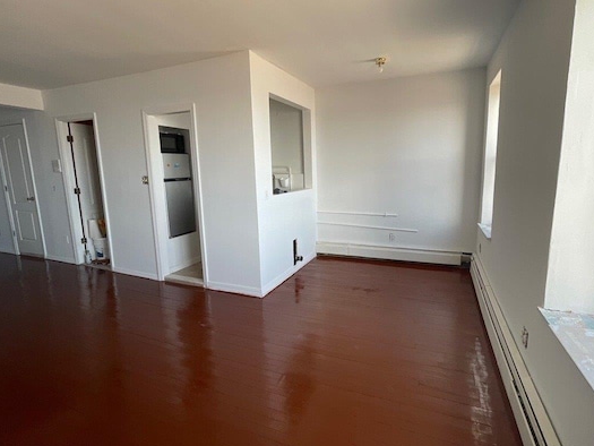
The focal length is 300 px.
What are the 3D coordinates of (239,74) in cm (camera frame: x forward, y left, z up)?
(301, 56, 148)

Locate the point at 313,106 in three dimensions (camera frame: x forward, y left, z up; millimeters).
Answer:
(4449, -274, 1734)

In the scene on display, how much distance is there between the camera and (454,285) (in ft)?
11.0

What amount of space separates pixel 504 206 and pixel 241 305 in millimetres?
2572

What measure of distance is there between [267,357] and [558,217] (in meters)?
2.00

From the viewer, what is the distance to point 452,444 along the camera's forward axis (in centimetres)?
148

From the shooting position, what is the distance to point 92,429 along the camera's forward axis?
177cm

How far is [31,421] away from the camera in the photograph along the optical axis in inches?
73.4

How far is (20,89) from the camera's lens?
167 inches

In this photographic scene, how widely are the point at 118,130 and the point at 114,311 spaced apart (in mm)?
2189

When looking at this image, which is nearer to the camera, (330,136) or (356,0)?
(356,0)

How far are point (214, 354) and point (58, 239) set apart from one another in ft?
13.1

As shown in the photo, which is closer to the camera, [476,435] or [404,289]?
[476,435]

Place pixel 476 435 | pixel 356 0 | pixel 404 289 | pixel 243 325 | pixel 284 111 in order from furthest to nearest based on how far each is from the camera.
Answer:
pixel 284 111 > pixel 404 289 > pixel 243 325 > pixel 356 0 > pixel 476 435

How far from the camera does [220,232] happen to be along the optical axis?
3469mm

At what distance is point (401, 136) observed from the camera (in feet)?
13.2

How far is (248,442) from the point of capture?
5.26 feet

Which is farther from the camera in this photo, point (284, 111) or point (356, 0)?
point (284, 111)

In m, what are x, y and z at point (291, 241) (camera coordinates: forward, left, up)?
(3.98, 0.05, -0.24)

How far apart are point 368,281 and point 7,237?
6077 millimetres

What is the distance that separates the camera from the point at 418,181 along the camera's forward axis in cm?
402

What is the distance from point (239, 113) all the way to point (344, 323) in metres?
2.28

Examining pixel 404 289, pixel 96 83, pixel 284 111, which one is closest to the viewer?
pixel 404 289
